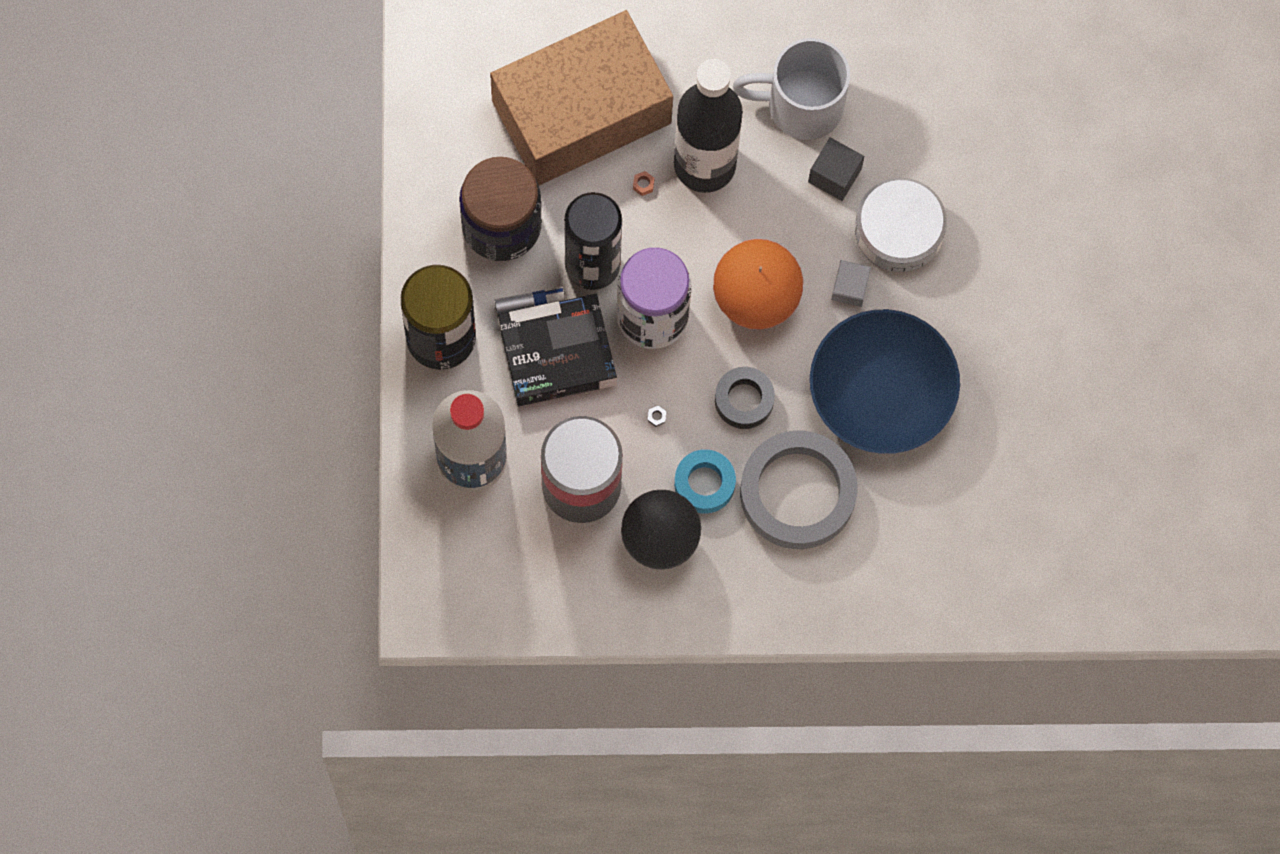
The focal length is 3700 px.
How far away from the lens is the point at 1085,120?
11.636 ft

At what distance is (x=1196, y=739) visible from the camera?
9.136 feet

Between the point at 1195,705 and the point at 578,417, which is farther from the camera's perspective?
the point at 1195,705

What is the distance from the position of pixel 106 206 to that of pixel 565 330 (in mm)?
960

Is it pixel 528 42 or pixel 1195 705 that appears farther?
pixel 1195 705

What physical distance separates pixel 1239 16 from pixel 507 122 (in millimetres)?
717

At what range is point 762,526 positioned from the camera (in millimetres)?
3406

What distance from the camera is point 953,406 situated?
11.255ft

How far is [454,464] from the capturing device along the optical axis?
10.998 feet

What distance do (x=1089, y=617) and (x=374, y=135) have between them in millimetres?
1223

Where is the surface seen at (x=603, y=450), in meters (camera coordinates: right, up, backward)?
(-0.033, -0.021, -3.335)

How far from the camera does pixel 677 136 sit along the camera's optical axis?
3435mm

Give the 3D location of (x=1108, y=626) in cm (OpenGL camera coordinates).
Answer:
(43.2, -18.4, -341.1)

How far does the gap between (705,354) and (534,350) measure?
163 millimetres

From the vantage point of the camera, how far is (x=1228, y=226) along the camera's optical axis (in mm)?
3520

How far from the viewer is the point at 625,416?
3458 mm
